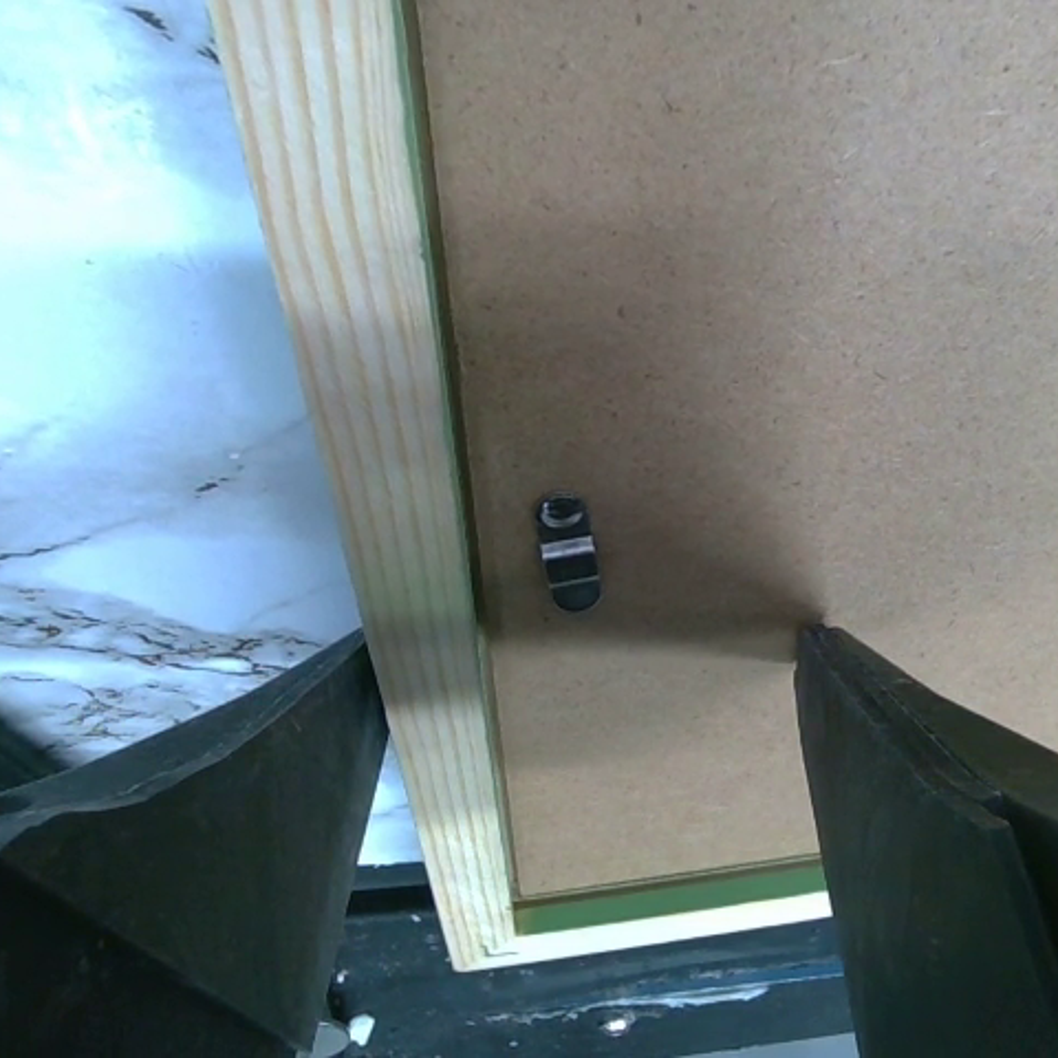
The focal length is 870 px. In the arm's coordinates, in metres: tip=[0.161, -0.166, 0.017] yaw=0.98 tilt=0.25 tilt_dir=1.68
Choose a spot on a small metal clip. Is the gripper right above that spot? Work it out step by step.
Small metal clip: pixel (560, 516)
Going straight down, the gripper lands at: (601, 648)
Error right in the image ≈ -0.005 m
Error up in the image ≈ 0.030 m
Image right, in the arm's axes = (cos(yaw), sin(yaw)) = (cos(0.98), sin(0.98)) = (0.557, 0.830)
Image up, in the arm's axes = (-sin(yaw), cos(yaw)) = (-0.830, 0.557)
Move = error right · image right + error up · image up = -0.005 · (0.557, 0.830) + 0.030 · (-0.830, 0.557) = (-0.028, 0.013) m
Goal = tip + move = (0.161, -0.166) + (-0.028, 0.013) = (0.133, -0.153) m
Distance to move = √((-0.028)² + 0.013²) = 0.031 m
Lined up (within 0.02 m)? 0.031 ≥ 0.02, so no
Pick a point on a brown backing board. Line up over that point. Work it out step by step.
Brown backing board: pixel (909, 320)
Going straight down, the gripper lands at: (601, 648)
Error right in the image ≈ 0.045 m
Error up in the image ≈ 0.057 m
Image right, in the arm's axes = (cos(yaw), sin(yaw)) = (cos(0.98), sin(0.98)) = (0.557, 0.830)
Image up, in the arm's axes = (-sin(yaw), cos(yaw)) = (-0.830, 0.557)
Move = error right · image right + error up · image up = 0.045 · (0.557, 0.830) + 0.057 · (-0.830, 0.557) = (-0.022, 0.069) m
Goal = tip + move = (0.161, -0.166) + (-0.022, 0.069) = (0.139, -0.097) m
Distance to move = √((-0.022)² + 0.069²) = 0.072 m
Lined up before the move (within 0.02 m)? 0.072 ≥ 0.02, so no
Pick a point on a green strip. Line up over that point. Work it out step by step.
Green strip: pixel (768, 882)
Going straight down, the gripper lands at: (601, 648)
Error right in the image ≈ 0.035 m
Error up in the image ≈ -0.079 m
Image right, in the arm's axes = (cos(yaw), sin(yaw)) = (cos(0.98), sin(0.98)) = (0.557, 0.830)
Image up, in the arm's axes = (-sin(yaw), cos(yaw)) = (-0.830, 0.557)
Move = error right · image right + error up · image up = 0.035 · (0.557, 0.830) + (-0.079) · (-0.830, 0.557) = (0.085, -0.015) m
Goal = tip + move = (0.161, -0.166) + (0.085, -0.015) = (0.246, -0.181) m
Distance to move = √(0.085² + (-0.015)²) = 0.086 m
Lined up before the move (within 0.02 m)? 0.086 ≥ 0.02, so no
